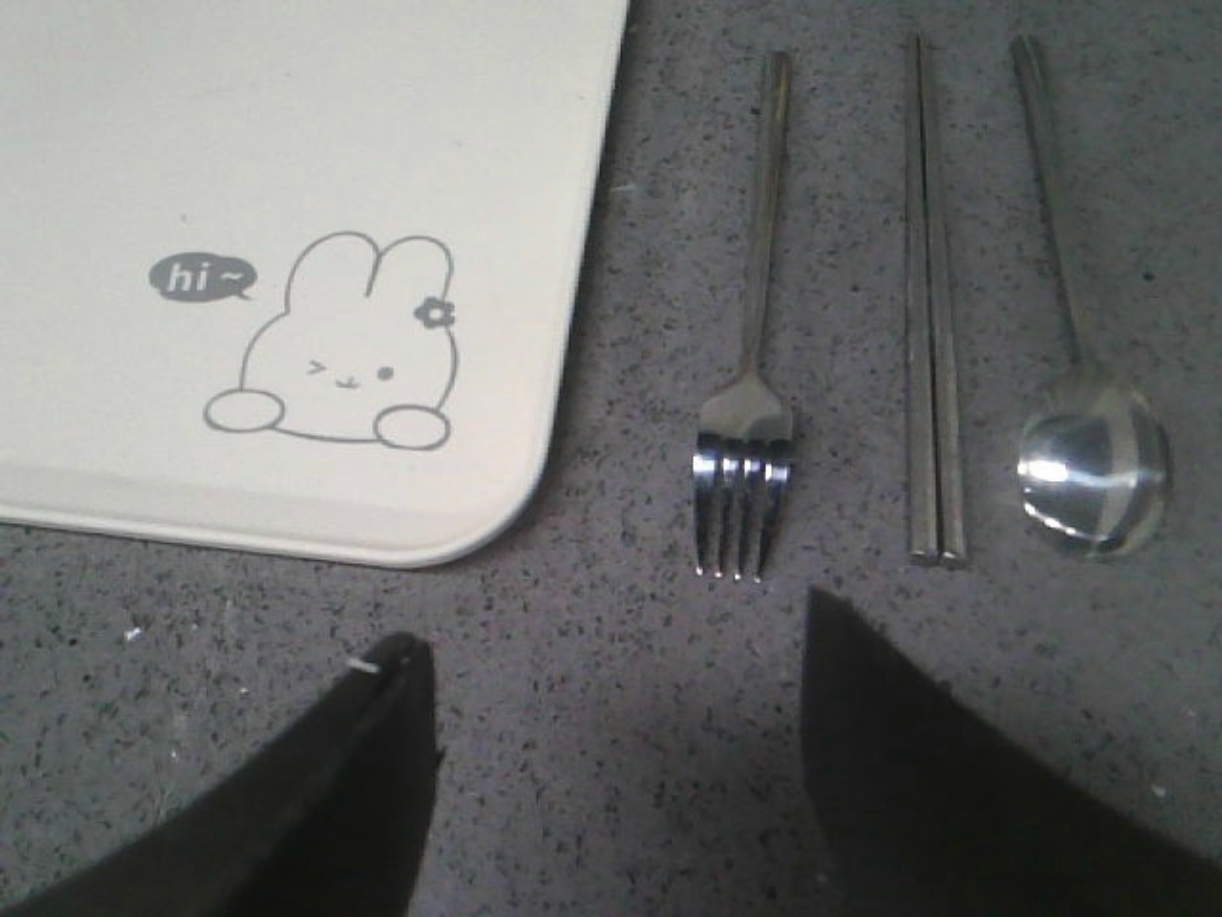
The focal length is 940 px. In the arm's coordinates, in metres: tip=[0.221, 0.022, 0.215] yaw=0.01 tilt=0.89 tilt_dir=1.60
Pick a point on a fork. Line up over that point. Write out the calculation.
Fork: pixel (745, 434)
Going straight down, the gripper lands at: (645, 825)
Gap right in the image ≈ 0.029 m
Gap up in the image ≈ 0.091 m
Image right, in the arm's axes = (cos(yaw), sin(yaw)) = (cos(0.01), sin(0.01)) = (1.000, 0.010)
Image up, in the arm's axes = (-sin(yaw), cos(yaw)) = (-0.010, 1.000)
Move = gap right × image right + gap up × image up = 0.029 × (1.000, 0.010) + 0.091 × (-0.010, 1.000) = (0.028, 0.091) m
Goal = tip + move = (0.221, 0.022) + (0.028, 0.091) = (0.249, 0.113) m
Length of the move = √(0.028² + 0.091²) = 0.095 m
Lined up before moving (within 0.02 m)? 0.095 ≥ 0.02, so no
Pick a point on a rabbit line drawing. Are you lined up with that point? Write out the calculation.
Rabbit line drawing: pixel (354, 363)
Going straight down, the gripper lands at: (645, 825)
Gap right in the image ≈ -0.078 m
Gap up in the image ≈ 0.121 m
Image right, in the arm's axes = (cos(yaw), sin(yaw)) = (cos(0.01), sin(0.01)) = (1.000, 0.010)
Image up, in the arm's axes = (-sin(yaw), cos(yaw)) = (-0.010, 1.000)
Move = gap right × image right + gap up × image up = -0.078 × (1.000, 0.010) + 0.121 × (-0.010, 1.000) = (-0.079, 0.120) m
Goal = tip + move = (0.221, 0.022) + (-0.079, 0.120) = (0.142, 0.142) m
Length of the move = √((-0.079)² + 0.120²) = 0.144 m
Lined up (within 0.02 m)? 0.144 ≥ 0.02, so no
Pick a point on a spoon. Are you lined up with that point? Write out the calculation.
Spoon: pixel (1093, 447)
Going straight down, the gripper lands at: (645, 825)
Gap right in the image ≈ 0.118 m
Gap up in the image ≈ 0.087 m
Image right, in the arm's axes = (cos(yaw), sin(yaw)) = (cos(0.01), sin(0.01)) = (1.000, 0.010)
Image up, in the arm's axes = (-sin(yaw), cos(yaw)) = (-0.010, 1.000)
Move = gap right × image right + gap up × image up = 0.118 × (1.000, 0.010) + 0.087 × (-0.010, 1.000) = (0.117, 0.088) m
Goal = tip + move = (0.221, 0.022) + (0.117, 0.088) = (0.338, 0.110) m
Length of the move = √(0.117² + 0.088²) = 0.146 m
Lined up (within 0.02 m)? 0.146 ≥ 0.02, so no
